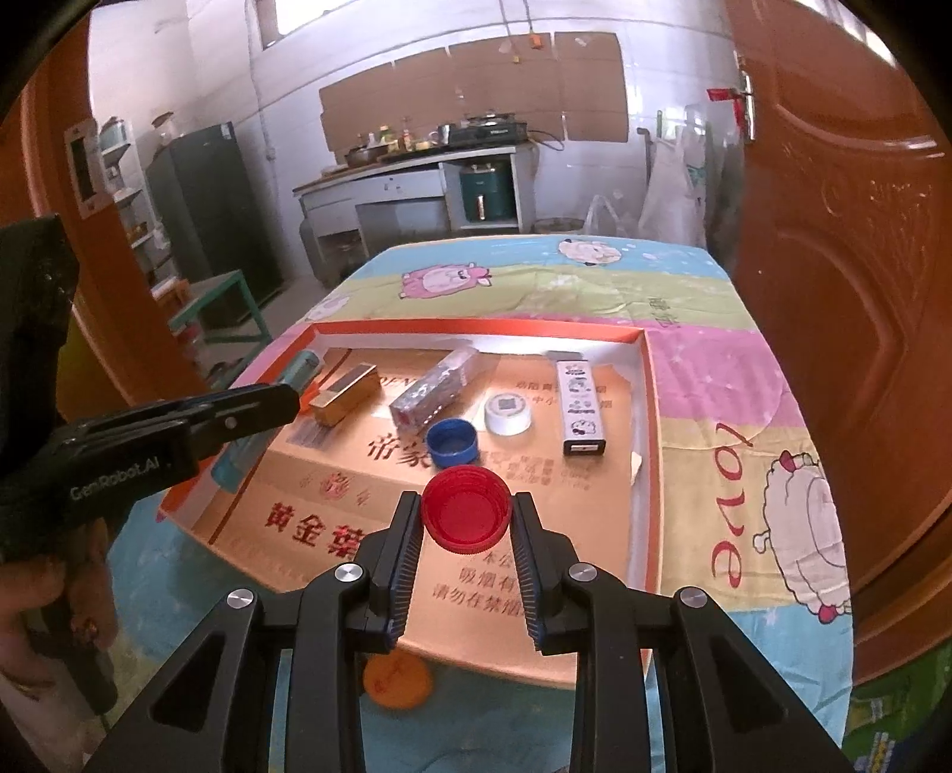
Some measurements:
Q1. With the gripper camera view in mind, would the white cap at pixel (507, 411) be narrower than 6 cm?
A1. Yes.

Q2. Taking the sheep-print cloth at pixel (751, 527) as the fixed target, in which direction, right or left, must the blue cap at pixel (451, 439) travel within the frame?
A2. Right.

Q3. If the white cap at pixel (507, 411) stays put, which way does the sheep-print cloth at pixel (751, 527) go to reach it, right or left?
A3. Left.

